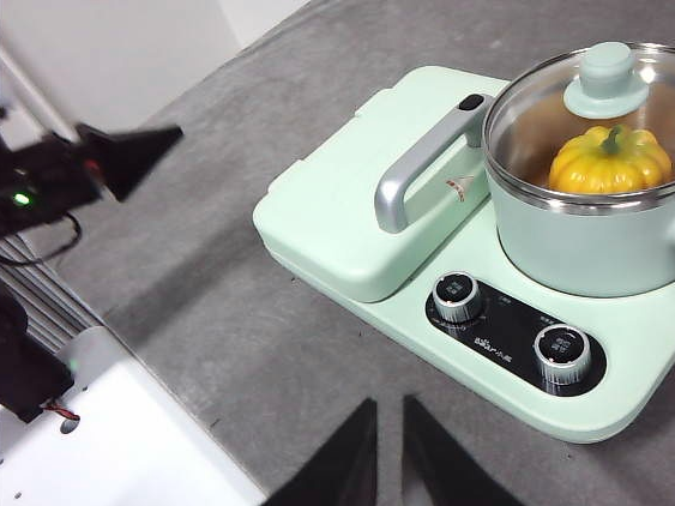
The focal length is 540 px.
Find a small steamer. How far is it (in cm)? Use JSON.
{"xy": [594, 246], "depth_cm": 33.2}
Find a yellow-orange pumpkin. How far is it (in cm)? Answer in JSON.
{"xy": [608, 160], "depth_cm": 37.3}
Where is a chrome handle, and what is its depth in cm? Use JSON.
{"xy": [414, 168], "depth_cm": 40.4}
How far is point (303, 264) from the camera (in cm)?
45.3
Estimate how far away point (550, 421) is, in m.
0.33
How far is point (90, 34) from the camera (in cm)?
128.6
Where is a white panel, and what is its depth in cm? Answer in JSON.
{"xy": [127, 481], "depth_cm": 44.7}
